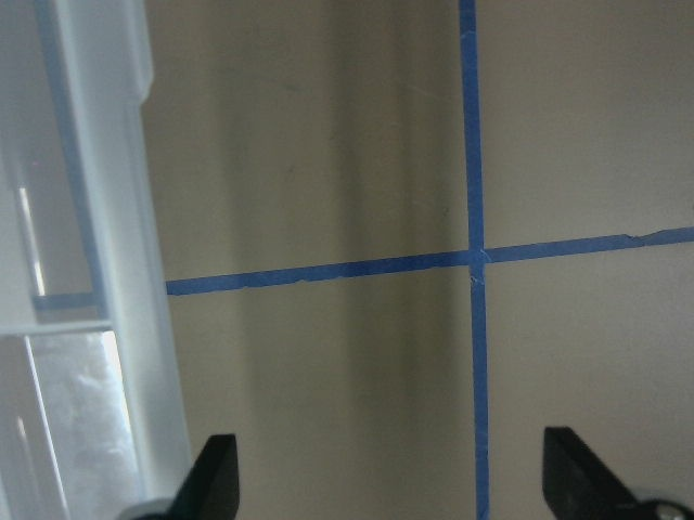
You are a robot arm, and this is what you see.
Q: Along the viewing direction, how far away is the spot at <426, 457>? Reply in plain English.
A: Along the camera's viewing axis, the spot at <426, 457> is 35.8 cm out.
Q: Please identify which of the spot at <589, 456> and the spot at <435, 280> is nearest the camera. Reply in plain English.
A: The spot at <589, 456> and the spot at <435, 280> differ in depth, and the closer of them is the spot at <589, 456>.
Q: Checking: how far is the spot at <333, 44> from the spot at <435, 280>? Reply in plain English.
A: Straight-line distance, the spot at <333, 44> to the spot at <435, 280>: 15.7 cm.
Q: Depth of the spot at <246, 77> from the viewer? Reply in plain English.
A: The range from the camera to the spot at <246, 77> is 29.1 cm.
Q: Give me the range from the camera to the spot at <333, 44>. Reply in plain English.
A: In this image, the depth of the spot at <333, 44> is roughly 29.1 cm.
